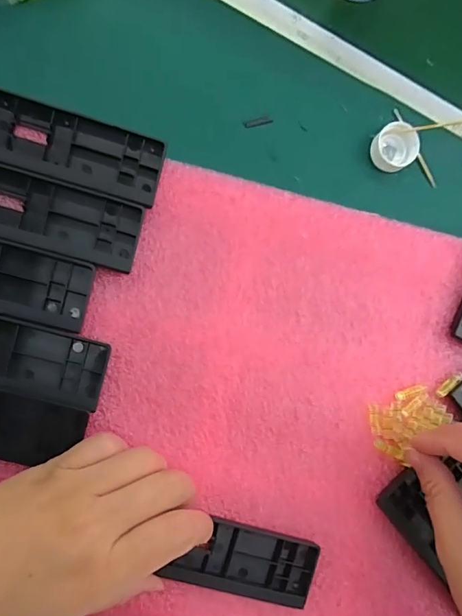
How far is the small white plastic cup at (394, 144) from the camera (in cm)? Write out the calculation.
Edge pixels: (395, 121), (395, 173)
Physical size: about 3.7 cm
Apparent size = 173 - 121 = 52 px
Focal length: about 420 px
Distance = focal length * physical size / apparent size = 420 * 3.7 / 52 = 29.9 cm
